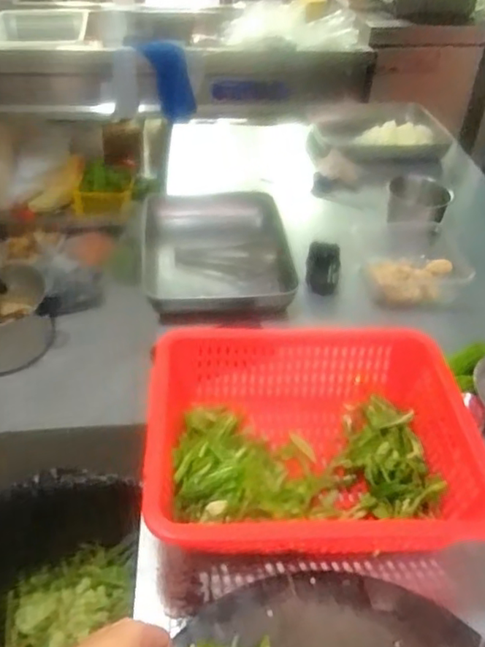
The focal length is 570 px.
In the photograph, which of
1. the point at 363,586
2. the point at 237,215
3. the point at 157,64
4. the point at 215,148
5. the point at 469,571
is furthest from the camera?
the point at 157,64

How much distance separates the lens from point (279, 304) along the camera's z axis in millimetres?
861

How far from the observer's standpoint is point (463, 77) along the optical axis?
1.967m

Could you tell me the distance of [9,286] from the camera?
1.700m

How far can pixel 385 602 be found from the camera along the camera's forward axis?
0.534 meters

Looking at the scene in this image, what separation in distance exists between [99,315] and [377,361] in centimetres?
135.0

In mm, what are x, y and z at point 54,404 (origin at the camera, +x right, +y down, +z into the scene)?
(-584, 240, 1797)

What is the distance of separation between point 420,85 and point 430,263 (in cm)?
131.5

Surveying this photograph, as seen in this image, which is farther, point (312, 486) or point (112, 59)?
point (112, 59)

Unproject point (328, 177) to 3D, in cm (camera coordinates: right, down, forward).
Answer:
(18.2, -31.5, 120.4)

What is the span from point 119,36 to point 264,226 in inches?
63.61

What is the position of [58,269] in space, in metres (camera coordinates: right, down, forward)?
(-0.649, -0.199, 1.983)

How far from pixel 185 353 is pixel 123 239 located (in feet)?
5.870

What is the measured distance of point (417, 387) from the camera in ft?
2.287

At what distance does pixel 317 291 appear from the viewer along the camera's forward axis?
0.941 meters

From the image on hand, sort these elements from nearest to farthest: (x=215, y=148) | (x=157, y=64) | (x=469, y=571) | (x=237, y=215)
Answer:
(x=469, y=571) → (x=237, y=215) → (x=215, y=148) → (x=157, y=64)

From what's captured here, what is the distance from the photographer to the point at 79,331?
6.264 feet

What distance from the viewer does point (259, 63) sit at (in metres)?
1.825

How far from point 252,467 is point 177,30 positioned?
2026 millimetres

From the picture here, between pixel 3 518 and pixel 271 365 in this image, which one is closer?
pixel 271 365

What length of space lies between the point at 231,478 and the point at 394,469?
177mm

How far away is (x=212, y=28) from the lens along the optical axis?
199.7 cm

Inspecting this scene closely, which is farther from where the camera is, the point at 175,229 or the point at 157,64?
the point at 157,64
